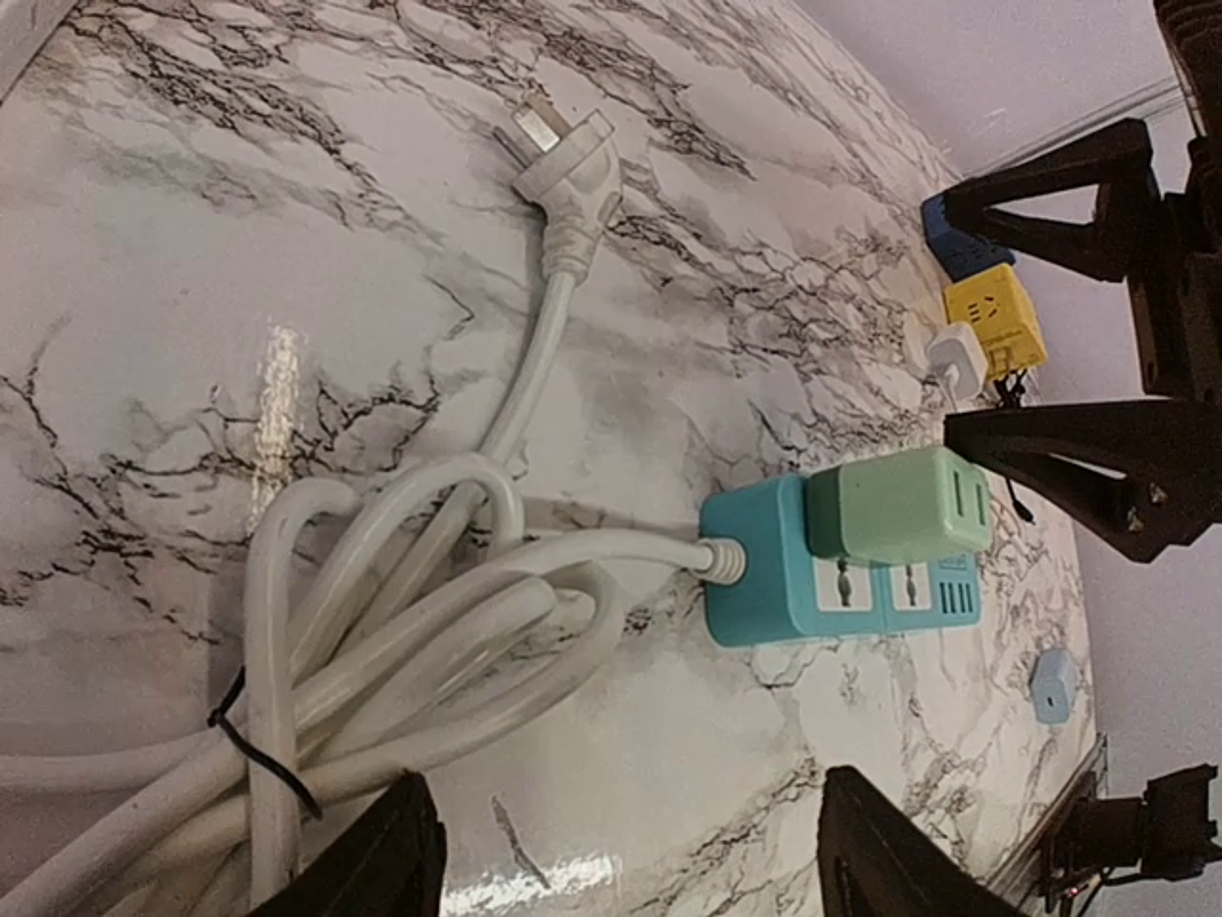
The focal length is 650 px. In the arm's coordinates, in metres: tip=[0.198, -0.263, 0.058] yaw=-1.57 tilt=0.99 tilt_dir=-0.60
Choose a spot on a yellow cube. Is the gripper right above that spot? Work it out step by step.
Yellow cube: at (990, 300)
Going straight down, the gripper lands at: (474, 769)
Error right in the image ≈ 0.363 m
Error up in the image ≈ 0.267 m
Image right, in the arm's axes = (cos(yaw), sin(yaw)) = (cos(-1.57), sin(-1.57)) = (0.001, -1.000)
Image up, in the arm's axes = (-sin(yaw), cos(yaw)) = (1.000, 0.001)
Move = error right · image right + error up · image up = 0.363 · (0.001, -1.000) + 0.267 · (1.000, 0.001) = (0.267, -0.363) m
Target = tip + move = (0.198, -0.263) + (0.267, -0.363) = (0.465, -0.626) m
Distance to move = √(0.267² + (-0.363)²) = 0.451 m
Lined up (within 0.02 m)? 0.451 ≥ 0.02, so no
